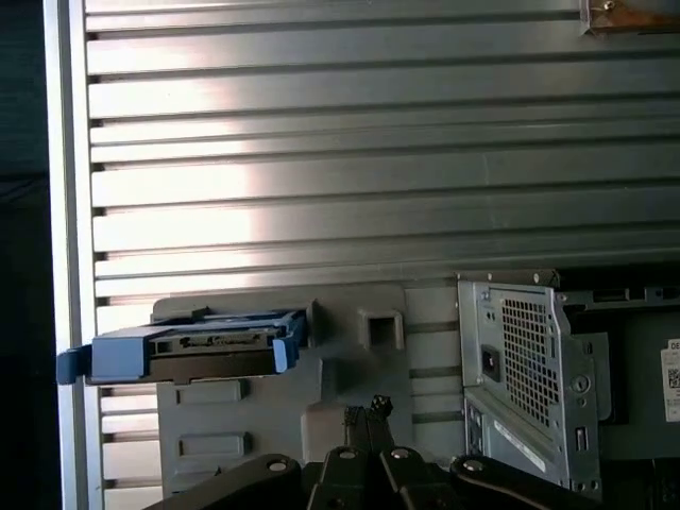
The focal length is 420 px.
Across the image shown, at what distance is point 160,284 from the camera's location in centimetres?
36.8

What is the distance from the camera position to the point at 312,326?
326 mm

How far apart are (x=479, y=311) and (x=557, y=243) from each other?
0.100 meters

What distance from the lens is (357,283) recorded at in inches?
14.60

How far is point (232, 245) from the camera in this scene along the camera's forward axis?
370mm

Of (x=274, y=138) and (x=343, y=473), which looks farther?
(x=274, y=138)

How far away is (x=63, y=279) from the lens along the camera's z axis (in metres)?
0.365

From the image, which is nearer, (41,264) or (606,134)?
(606,134)

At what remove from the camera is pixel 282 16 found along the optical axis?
37.5cm

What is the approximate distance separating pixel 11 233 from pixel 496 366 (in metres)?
1.318

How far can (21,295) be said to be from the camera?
3.722 ft

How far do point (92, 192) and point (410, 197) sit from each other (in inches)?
11.09

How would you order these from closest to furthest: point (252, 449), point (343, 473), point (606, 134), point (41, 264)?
point (343, 473)
point (252, 449)
point (606, 134)
point (41, 264)

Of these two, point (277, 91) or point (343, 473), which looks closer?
point (343, 473)

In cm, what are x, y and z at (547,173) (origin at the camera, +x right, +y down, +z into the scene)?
(18.8, -7.8, 37.8)

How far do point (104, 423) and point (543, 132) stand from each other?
468 millimetres

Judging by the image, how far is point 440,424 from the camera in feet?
1.208

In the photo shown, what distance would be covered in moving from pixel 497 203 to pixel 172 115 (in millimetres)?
301

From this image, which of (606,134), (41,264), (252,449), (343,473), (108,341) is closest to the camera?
(343,473)

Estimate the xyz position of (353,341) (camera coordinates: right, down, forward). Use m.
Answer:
(0.011, 0.071, 0.364)

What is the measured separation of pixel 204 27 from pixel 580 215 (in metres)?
0.379

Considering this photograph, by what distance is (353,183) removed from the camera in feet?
1.224

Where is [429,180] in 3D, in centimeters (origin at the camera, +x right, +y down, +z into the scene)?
(8.0, -7.1, 37.5)
